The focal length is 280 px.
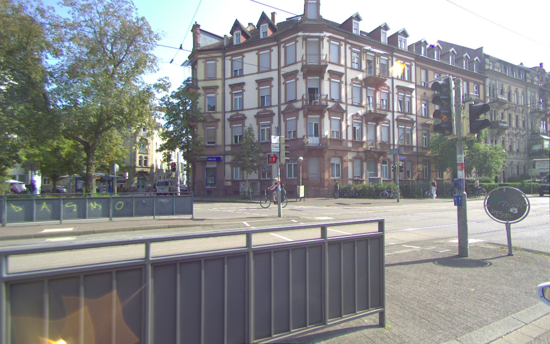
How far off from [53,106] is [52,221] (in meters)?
9.76

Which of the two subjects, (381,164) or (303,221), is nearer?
(303,221)

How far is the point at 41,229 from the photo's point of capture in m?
7.82

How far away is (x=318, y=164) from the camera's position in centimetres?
2688

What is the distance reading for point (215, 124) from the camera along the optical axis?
103 ft

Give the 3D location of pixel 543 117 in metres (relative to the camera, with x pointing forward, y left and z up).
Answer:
(49.50, -46.81, 9.58)

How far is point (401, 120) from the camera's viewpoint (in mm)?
32121

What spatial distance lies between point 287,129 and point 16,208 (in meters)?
22.2

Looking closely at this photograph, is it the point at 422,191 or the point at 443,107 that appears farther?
the point at 422,191

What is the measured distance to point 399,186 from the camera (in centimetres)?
2794

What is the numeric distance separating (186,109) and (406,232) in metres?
26.1

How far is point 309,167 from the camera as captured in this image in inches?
1065

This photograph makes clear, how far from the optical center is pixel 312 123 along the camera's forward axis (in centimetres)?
2718

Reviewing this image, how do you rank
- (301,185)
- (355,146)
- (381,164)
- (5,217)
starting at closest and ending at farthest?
1. (5,217)
2. (301,185)
3. (355,146)
4. (381,164)

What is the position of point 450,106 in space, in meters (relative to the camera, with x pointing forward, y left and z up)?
(5.47, -3.36, 1.26)

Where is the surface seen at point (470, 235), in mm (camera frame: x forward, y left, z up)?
(7192, -4930, -1512)

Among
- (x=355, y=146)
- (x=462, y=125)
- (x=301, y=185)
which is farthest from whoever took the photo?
(x=355, y=146)

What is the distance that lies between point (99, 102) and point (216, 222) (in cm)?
1122

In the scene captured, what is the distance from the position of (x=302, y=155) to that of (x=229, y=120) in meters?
9.61

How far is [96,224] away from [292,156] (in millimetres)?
20481

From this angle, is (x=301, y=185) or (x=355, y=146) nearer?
(x=301, y=185)

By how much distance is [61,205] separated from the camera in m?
9.42

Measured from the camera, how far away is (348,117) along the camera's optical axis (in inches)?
1130
